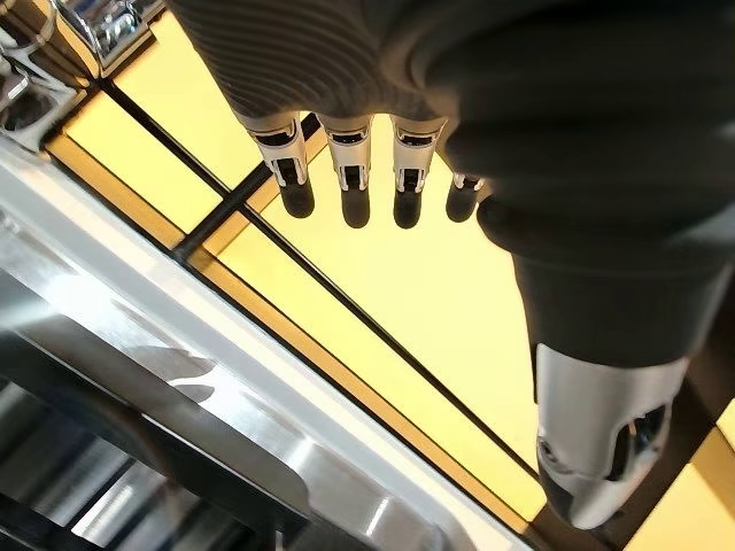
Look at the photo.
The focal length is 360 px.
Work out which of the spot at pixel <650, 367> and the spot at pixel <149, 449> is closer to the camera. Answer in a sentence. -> The nearer one is the spot at pixel <650, 367>.
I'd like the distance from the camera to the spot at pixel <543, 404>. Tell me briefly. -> Maybe 0.067m.
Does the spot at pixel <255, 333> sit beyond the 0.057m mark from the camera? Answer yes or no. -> Yes
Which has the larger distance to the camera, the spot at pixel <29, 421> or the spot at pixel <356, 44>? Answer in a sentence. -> The spot at pixel <29, 421>, it's more distant.
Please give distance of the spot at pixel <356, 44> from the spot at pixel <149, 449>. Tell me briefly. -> Approximately 0.104m.
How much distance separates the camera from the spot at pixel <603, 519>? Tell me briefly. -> 0.079m from the camera.
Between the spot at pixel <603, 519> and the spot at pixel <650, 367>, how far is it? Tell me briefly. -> Around 0.051m, point to point.
